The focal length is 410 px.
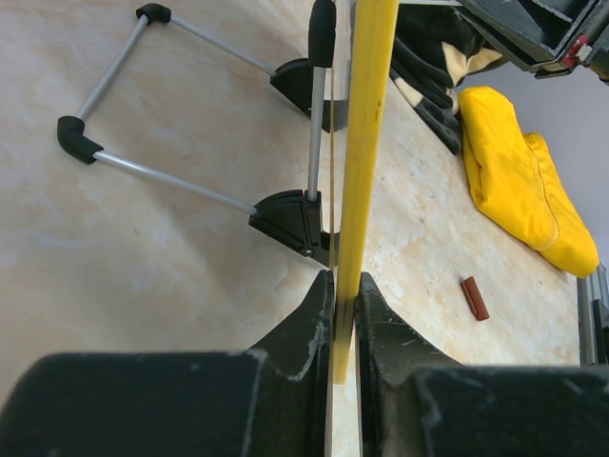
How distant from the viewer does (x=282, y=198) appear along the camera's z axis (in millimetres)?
231

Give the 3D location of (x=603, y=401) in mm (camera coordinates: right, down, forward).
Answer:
(25, 15, 32)

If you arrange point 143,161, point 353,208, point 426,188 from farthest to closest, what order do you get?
point 426,188 > point 143,161 > point 353,208

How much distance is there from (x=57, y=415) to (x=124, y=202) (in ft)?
0.608

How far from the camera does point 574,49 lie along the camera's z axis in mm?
245

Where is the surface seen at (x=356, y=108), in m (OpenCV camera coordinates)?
(0.010, -0.022, 0.075)

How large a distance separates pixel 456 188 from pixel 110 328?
0.428 metres

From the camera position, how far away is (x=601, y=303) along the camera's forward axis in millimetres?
617

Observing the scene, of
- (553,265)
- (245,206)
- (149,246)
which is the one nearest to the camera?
(149,246)

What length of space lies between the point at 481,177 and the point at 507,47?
0.880ft

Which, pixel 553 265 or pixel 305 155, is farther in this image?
pixel 553 265

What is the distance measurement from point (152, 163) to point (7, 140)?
6.2cm

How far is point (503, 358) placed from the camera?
1.167 ft

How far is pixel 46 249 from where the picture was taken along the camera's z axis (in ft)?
0.582

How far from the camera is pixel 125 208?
208 millimetres

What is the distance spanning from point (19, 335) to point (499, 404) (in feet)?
0.565

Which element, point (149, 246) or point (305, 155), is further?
point (305, 155)

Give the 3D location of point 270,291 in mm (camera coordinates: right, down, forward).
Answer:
(-19, 36, 236)

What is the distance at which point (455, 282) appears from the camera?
0.373 m

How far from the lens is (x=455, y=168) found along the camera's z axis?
1.745 feet

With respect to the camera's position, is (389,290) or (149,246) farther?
(389,290)

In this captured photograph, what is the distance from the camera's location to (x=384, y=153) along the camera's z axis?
0.421 metres

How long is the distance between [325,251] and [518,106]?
68.9 cm
